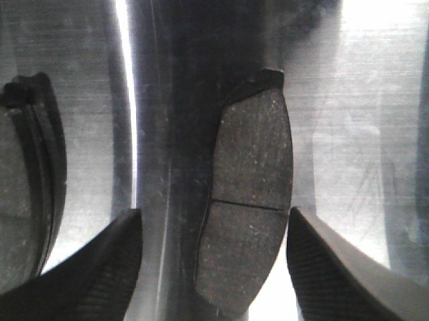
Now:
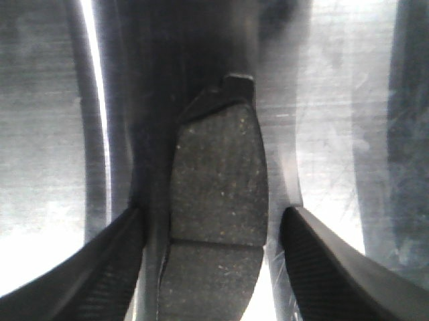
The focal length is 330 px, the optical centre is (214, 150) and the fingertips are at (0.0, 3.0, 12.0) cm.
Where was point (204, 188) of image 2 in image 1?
[241, 157]
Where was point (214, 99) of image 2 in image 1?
[252, 86]
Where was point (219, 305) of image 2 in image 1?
[249, 262]
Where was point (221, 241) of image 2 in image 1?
[253, 204]
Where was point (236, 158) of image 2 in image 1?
[268, 132]
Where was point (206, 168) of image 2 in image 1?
[243, 140]
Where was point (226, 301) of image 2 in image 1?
[255, 258]
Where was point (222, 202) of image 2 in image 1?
[255, 170]
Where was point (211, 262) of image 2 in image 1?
[244, 222]
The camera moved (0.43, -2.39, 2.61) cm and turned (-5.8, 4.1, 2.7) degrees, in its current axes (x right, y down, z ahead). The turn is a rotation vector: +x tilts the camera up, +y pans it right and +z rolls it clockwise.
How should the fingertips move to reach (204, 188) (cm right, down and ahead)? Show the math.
Match in image 1: (241, 157)
Lens distortion: small
With the camera's turn undone = (241, 157) rotated by (5.8, -4.1, -2.7) degrees = (217, 123)
Parallax in y = 123 - 188 = -65 px
Pixels from centre = 123 - 150 = -27 px
Depth = (focal length × move down - pixels from centre × move ahead) / parallax = (330 × (-2.39) - (-27) × 2.61) / (-65) = (-788.7 - (-70.47)) / (-65) = -718.23 / (-65) = 11.0 cm
Right of the camera = (x - centre x) × depth / focal length = (204 - 214) × 11.0 / 330 = -0.3 cm
Down from the camera = (y - centre y) × depth / focal length = (188 - 150) × 11.0 / 330 = 1.3 cm
From the fingertips = (right, down, depth) - fingertips = (-0.3, 1.3, 11.0) - (0.0, 3.0, 12.0) = (-0.3, -1.7, -1.0) cm
Between the fingers? no
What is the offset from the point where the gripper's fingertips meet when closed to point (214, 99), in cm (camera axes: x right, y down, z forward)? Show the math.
Match in image 1: (252, 86)
Lens distortion: small
With the camera's turn undone = (252, 86) rotated by (5.8, -4.1, -2.7) degrees = (225, 50)
Parallax in y = 50 - 99 = -49 px
Pixels from centre = 50 - 150 = -100 px
Depth = (focal length × move down - pixels from centre × move ahead) / parallax = (330 × (-2.39) - (-100) × 2.61) / (-49) = (-788.7 - (-261)) / (-49) = -527.7 / (-49) = 10.8 cm
Right of the camera = (x - centre x) × depth / focal length = (214 - 214) × 10.8 / 330 = 0.0 cm
Down from the camera = (y - centre y) × depth / focal length = (99 - 150) × 10.8 / 330 = -1.7 cm
From the fingertips = (right, down, depth) - fingertips = (0.0, -1.7, 10.8) - (0.0, 3.0, 12.0) = (0.0, -4.7, -1.2) cm
Between the fingers? no
